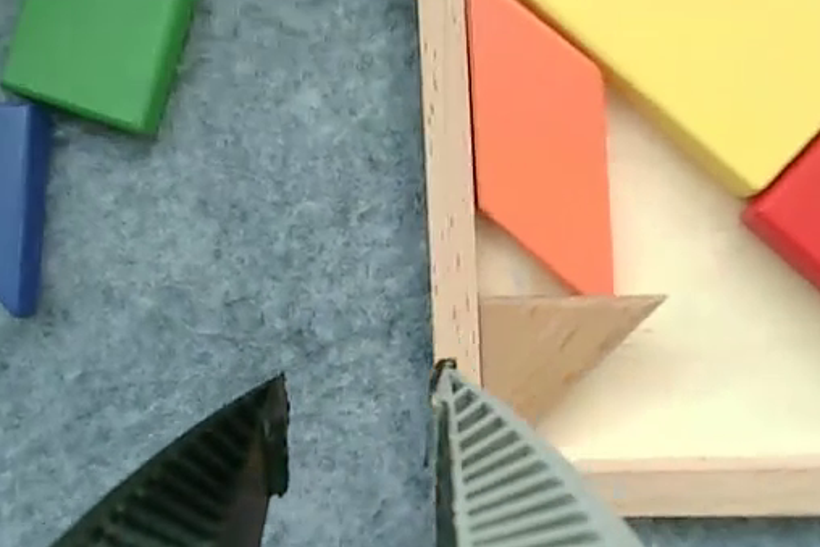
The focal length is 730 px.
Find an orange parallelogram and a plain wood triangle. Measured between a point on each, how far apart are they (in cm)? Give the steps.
Orange parallelogram: pixel (538, 131), depth ≈ 14.5 cm
Plain wood triangle: pixel (548, 341), depth ≈ 15.1 cm
Difference in the image plane ≈ 4.2 cm
Depth difference = 15.1 - 14.5 = 0.6 cm
Total distance = √(difference in the image plane² + depth difference²) = √(4.2² + 0.6²) = 4.2 cm
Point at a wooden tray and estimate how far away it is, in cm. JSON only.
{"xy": [446, 228], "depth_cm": 14.9}
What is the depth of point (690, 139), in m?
0.143
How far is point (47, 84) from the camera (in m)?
0.159
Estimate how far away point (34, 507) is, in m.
0.171
